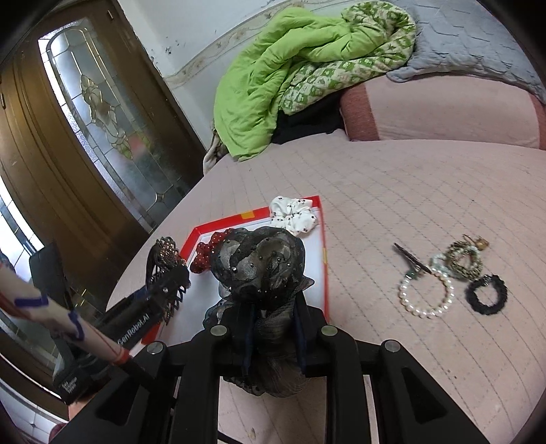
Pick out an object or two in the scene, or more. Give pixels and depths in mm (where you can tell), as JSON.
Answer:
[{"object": "gray net bow", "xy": [259, 270]}, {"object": "thin hair pin", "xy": [411, 260], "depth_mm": 209}, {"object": "pink bed cover", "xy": [392, 205], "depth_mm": 292}, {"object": "pearl bracelet", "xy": [427, 294]}, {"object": "spotted hair tie", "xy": [464, 261]}, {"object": "black scrunchie", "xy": [486, 299]}]

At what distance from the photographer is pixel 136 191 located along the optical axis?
853mm

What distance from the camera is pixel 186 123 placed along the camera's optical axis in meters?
1.016

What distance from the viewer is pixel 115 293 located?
0.476 meters

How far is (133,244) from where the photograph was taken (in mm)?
844

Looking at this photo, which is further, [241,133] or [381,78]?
[241,133]

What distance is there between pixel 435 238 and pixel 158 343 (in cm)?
31.1

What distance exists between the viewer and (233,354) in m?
0.068

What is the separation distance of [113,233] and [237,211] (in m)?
0.700

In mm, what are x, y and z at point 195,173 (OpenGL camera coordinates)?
(-426, 360, -1122)

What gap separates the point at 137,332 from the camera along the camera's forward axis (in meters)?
0.113

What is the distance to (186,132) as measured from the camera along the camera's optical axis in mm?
1036

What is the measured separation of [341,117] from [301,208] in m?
0.459

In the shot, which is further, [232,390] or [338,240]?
[338,240]

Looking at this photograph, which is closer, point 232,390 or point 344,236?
point 232,390

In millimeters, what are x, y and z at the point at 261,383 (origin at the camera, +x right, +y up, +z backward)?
(-4, -76, -88)

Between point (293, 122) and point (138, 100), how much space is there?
33.14 inches

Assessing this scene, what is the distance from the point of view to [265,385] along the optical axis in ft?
0.285
